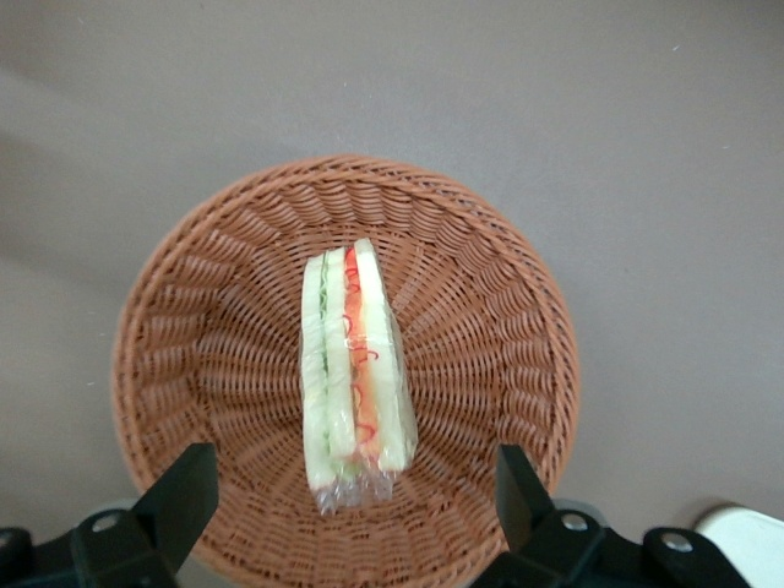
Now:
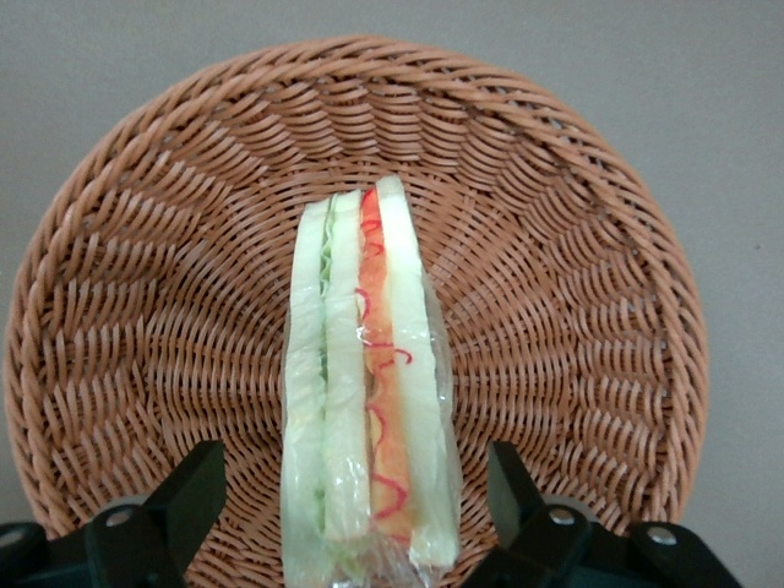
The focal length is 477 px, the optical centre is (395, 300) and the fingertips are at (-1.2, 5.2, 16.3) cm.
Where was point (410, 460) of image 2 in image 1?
[377, 412]
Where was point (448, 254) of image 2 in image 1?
[407, 286]
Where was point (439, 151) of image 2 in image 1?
[396, 218]
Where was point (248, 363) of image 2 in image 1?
[271, 368]
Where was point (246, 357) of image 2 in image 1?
[270, 364]
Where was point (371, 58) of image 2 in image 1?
[348, 168]
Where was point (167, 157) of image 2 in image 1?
[216, 234]
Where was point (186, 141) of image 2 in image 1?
[229, 223]
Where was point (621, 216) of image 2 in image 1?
[512, 260]
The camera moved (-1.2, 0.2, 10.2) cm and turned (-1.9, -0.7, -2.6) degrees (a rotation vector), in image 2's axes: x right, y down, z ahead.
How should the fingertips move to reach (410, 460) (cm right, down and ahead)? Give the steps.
Match in image 1: (377, 412)
Lens distortion: small
Without the rotation = (377, 412) rotated by (1.9, 0.7, 2.6) degrees = (378, 395)
Shift in y = 395 − 460 = -65 px
Pixels from centre = 395 − 300 = 95 px
Depth = (focal length × move down − pixels from centre × move ahead) ÷ shift = (477 × 0.2 − 95 × 10.2) ÷ (-65) = (95.4 − 969) ÷ (-65) = -873.6 ÷ (-65) = 13.4 cm
Right of the camera = (x − centre x) × depth ÷ focal length = (410 − 395) × 13.4 ÷ 477 = 0.4 cm
Down from the camera = (y − centre y) × depth ÷ focal length = (460 − 300) × 13.4 ÷ 477 = 4.5 cm
Offset = (right, down, depth) − fingertips = (0.4, 4.5, 13.4) − (-1.2, 5.2, 16.3) = (1.6, -0.7, -2.9) cm
Is that point where the fingertips would close? maybe
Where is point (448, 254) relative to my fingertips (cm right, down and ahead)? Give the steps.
Match in image 1: (407, 286)
Lens distortion: small
Without the rotation = (407, 286) rotated by (1.9, 0.7, 2.6) degrees = (414, 271)
Shift in x = 414 − 448 = -34 px
Pixels from centre = 414 − 395 = 19 px
Depth = (focal length × move right − pixels from centre × move ahead) ÷ shift = (477 × (-1.2) − 19 × 10.2) ÷ (-34) = (-572.4 − 193.8) ÷ (-34) = -766.2 ÷ (-34) = 22.5 cm
Right of the camera = (x − centre x) × depth ÷ focal length = (448 − 395) × 22.5 ÷ 477 = 2.5 cm
Down from the camera = (y − centre y) × depth ÷ focal length = (254 − 300) × 22.5 ÷ 477 = -2.2 cm
Offset = (right, down, depth) − fingertips = (2.5, -2.2, 22.5) − (-1.2, 5.2, 16.3) = (3.7, -7.4, 6.2) cm
Is that point where the fingertips would close? no
